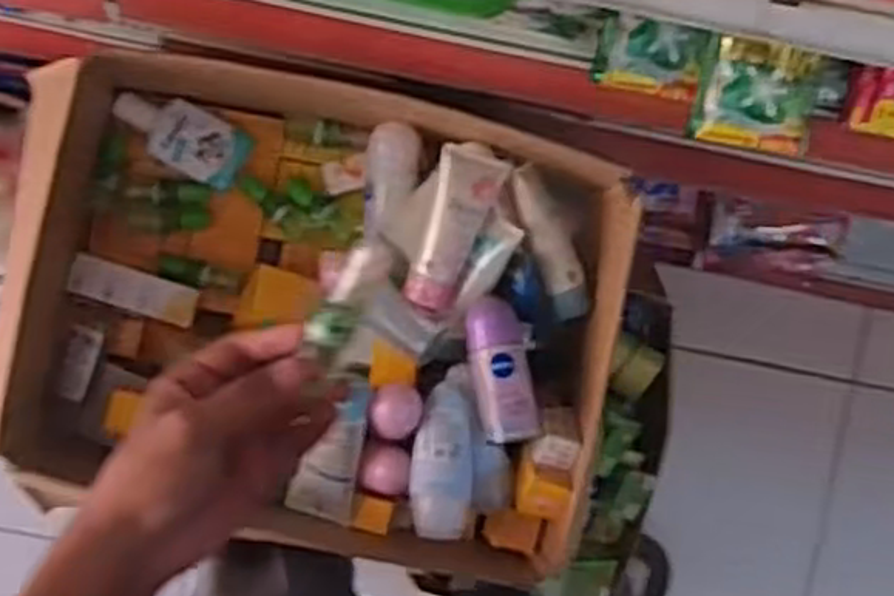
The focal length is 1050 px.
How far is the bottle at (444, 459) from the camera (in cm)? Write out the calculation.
Opposite edges: (445, 377), (444, 541)
Real span ≈ 11.5 cm
Span in the image = √((445 - 444)² + (541 - 377)²) = 164 px
Depth = focal length × real span / span in the image = 1050 × 11.5 / 164 = 73.6 cm
